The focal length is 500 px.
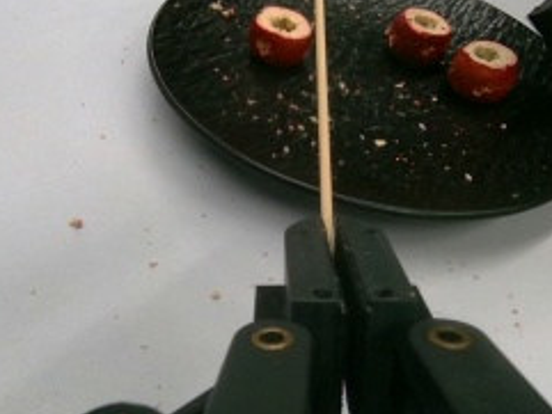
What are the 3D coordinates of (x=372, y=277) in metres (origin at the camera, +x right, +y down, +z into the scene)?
(0.016, 0.012, 0.082)

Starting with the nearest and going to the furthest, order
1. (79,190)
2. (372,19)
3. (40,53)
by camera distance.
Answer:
(79,190), (40,53), (372,19)

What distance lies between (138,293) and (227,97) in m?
0.094

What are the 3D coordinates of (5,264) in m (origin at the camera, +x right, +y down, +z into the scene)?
(-0.087, 0.018, 0.158)

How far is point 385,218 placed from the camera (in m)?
0.194

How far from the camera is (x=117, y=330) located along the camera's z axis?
0.147 metres

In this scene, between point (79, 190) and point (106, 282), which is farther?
point (79, 190)

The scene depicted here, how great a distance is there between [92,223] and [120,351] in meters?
0.052

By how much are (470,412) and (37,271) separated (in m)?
0.142

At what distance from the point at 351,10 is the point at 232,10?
0.072 meters

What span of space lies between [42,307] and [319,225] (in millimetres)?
93

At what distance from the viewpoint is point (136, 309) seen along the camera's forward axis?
0.153 metres

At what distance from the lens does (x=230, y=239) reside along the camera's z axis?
176mm

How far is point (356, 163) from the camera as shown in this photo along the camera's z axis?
7.74 inches

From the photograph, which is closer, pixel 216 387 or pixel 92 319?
pixel 216 387

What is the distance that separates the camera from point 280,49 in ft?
0.756

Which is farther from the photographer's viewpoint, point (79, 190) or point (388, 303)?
point (79, 190)

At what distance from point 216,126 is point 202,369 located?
88 mm

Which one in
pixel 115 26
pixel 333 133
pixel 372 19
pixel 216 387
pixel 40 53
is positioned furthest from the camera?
pixel 372 19

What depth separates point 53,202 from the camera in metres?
0.177

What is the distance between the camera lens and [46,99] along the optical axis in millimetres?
217

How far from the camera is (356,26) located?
0.918 ft

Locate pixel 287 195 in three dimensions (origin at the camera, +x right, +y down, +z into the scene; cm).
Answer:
(0.4, -0.4, 19.5)
